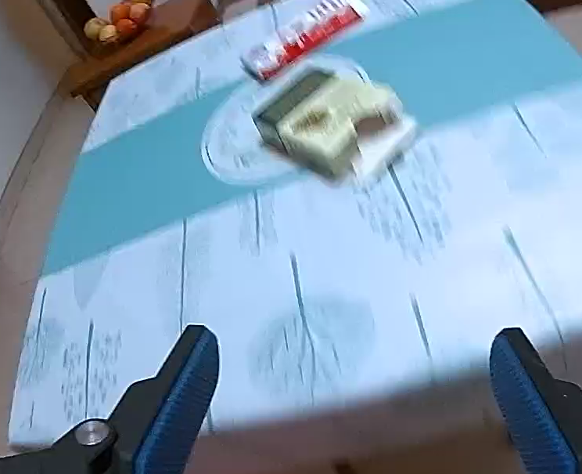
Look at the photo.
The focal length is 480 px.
Q: For this image, determine the depth of point (40,446). (in cm) Round it.
A: approx. 40 centimeters
Q: Which lies at a shorter distance from the camera: point (42,367) or point (457,361)?
A: point (457,361)
Q: Please report the distance between the lens and point (555,404). (in cm) Round it.
A: approx. 8 centimeters
